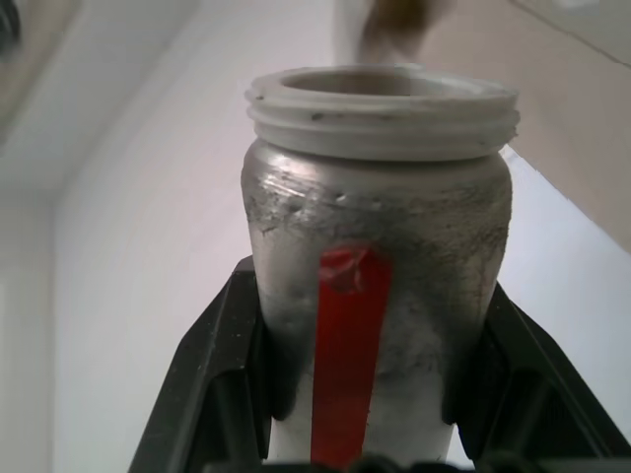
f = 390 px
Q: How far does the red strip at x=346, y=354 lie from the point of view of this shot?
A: 5.9 centimeters
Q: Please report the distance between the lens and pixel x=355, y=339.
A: 5.8 centimeters
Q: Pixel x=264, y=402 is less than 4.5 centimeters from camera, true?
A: no
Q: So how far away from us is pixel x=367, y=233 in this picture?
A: 5.5 centimeters
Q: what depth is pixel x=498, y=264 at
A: 6.3 centimeters
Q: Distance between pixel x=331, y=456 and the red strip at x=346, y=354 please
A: 2.6 centimeters
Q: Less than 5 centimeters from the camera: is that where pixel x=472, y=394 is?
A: no
